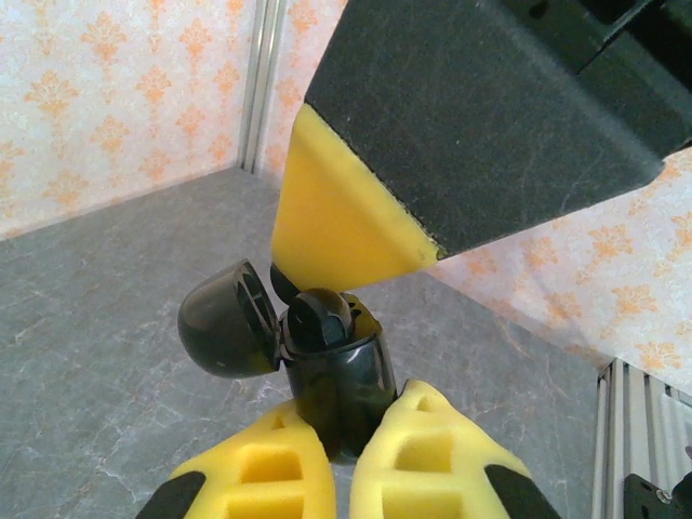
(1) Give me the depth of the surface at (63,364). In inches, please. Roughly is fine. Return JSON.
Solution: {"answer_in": 16}
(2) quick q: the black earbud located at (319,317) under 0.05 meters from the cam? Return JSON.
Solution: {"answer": false}
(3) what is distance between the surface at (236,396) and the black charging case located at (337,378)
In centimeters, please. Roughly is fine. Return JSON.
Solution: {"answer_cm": 39}
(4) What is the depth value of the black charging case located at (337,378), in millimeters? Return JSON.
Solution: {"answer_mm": 73}
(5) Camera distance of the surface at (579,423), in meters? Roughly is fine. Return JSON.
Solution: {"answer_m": 0.52}
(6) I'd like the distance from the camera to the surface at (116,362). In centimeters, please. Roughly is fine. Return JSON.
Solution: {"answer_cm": 42}
